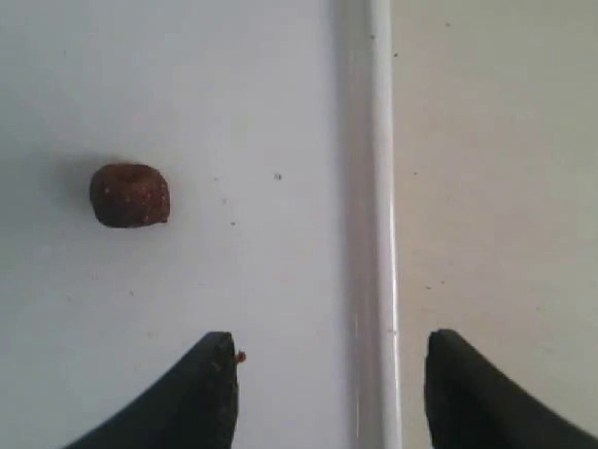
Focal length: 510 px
The side of the gripper that the tray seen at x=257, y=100 is on is the left.
Per the wrist feed, pointing the jaws at the tray needs a move up.
The camera is separated from the tray by 18.6 cm.
